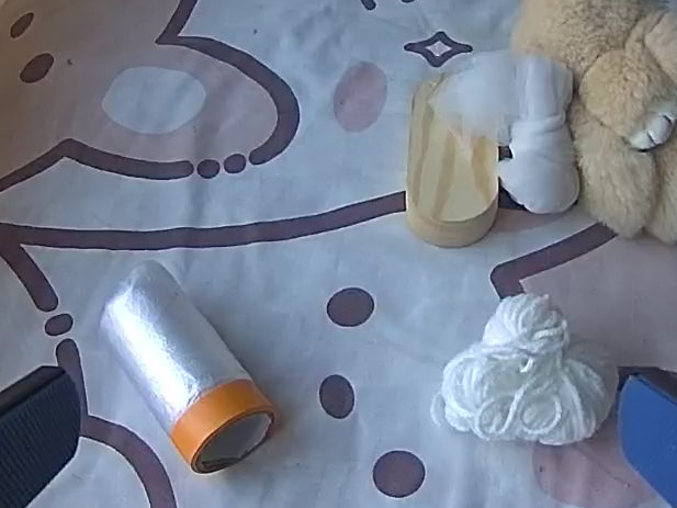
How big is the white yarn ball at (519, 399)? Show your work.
Actual size ≈ 5.2 cm
Endpoints: (485, 440), (572, 338)
Size in the image = √((572 - 485)² + (440 - 338)²) = 134 px
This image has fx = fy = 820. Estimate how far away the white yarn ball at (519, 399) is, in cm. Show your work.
Distance from the camera = focal length · actual size / size in the image = 820 · 5.2 / 134 = 31.8 cm
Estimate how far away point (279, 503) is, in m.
0.322
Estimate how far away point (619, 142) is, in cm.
36.0
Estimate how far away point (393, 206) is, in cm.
40.3
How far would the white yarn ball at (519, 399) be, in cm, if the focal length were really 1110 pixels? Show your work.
Distance from the camera = focal length · actual size / size in the image = 1110 · 5.2 / 134 = 43.1 cm
